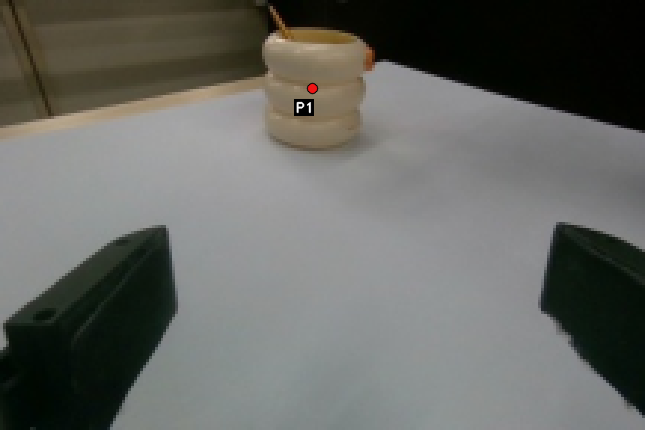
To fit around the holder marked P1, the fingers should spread ten centimetres.
